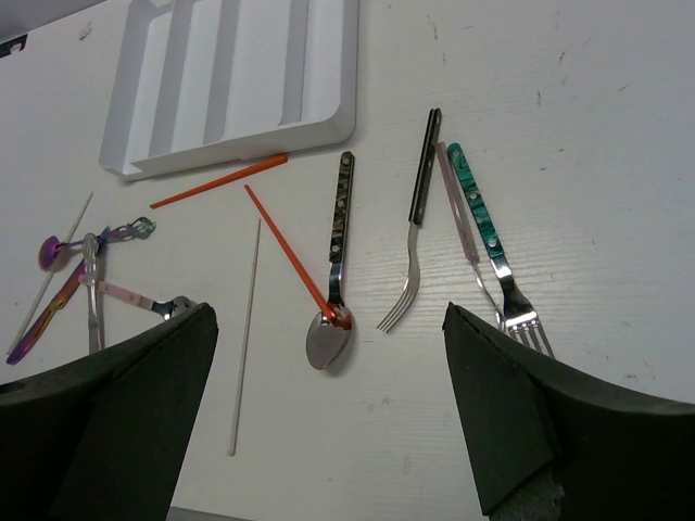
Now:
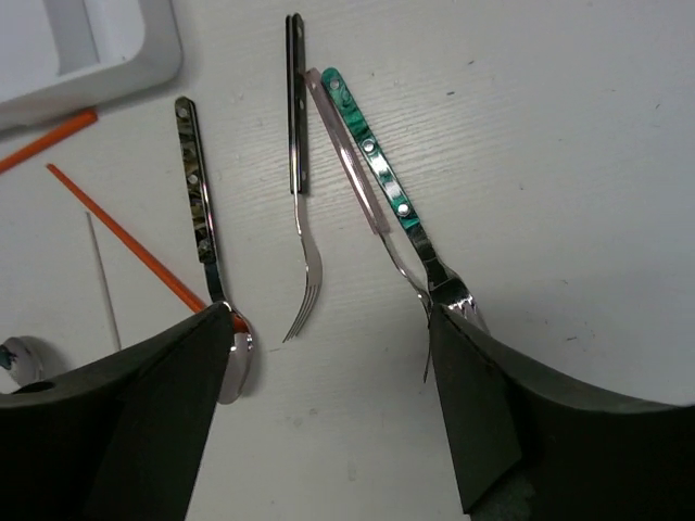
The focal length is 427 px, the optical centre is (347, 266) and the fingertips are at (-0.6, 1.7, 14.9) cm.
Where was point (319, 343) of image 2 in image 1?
[404, 341]
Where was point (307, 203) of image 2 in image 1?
[419, 232]
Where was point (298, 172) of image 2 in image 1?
[416, 207]
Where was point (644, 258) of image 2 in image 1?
out of view
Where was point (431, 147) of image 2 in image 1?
[522, 203]
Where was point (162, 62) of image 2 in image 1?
[341, 129]
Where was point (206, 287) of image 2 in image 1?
[327, 283]
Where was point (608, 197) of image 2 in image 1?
[670, 258]
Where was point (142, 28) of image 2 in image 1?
[338, 103]
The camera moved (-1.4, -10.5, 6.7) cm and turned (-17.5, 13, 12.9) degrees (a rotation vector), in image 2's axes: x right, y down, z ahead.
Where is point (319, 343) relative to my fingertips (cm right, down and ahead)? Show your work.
In image 1: (404, 341)
Lens distortion: small
Without the rotation = (404, 341) rotated by (17.5, -13, -12.9) degrees = (307, 206)
Shift in y = 206 − 343 = -137 px
Pixels from centre = 206 − 266 = -60 px
Depth = (focal length × move down − pixels from centre × move ahead) / shift = (427 × (-10.5) − (-60) × 6.7) / (-137) = (-4483.5 − (-402)) / (-137) = -4081.5 / (-137) = 29.8 cm
Right of the camera = (x − centre x) × depth / focal length = (319 − 347) × 29.8 / 427 = -2.0 cm
Down from the camera = (y − centre y) × depth / focal length = (343 − 266) × 29.8 / 427 = 5.4 cm
Offset = (right, down, depth) − fingertips = (-2.0, 5.4, 29.8) − (-0.6, 1.7, 14.9) = (-1.4, 3.7, 14.9) cm
Between the fingers? no
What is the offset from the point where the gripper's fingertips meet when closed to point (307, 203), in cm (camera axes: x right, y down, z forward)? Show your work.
In image 1: (419, 232)
Lens distortion: small
Without the rotation = (419, 232) rotated by (17.5, -13, -12.9) degrees = (298, 89)
Shift in y = 89 − 203 = -114 px
Pixels from centre = 89 − 266 = -177 px
Depth = (focal length × move down − pixels from centre × move ahead) / shift = (427 × (-10.5) − (-177) × 6.7) / (-114) = (-4483.5 − (-1185.9)) / (-114) = -3297.6 / (-114) = 28.9 cm
Right of the camera = (x − centre x) × depth / focal length = (307 − 347) × 28.9 / 427 = -2.7 cm
Down from the camera = (y − centre y) × depth / focal length = (203 − 266) × 28.9 / 427 = -4.3 cm
Offset = (right, down, depth) − fingertips = (-2.7, -4.3, 28.9) − (-0.6, 1.7, 14.9) = (-2.1, -6.0, 14.0) cm
Between the fingers? no
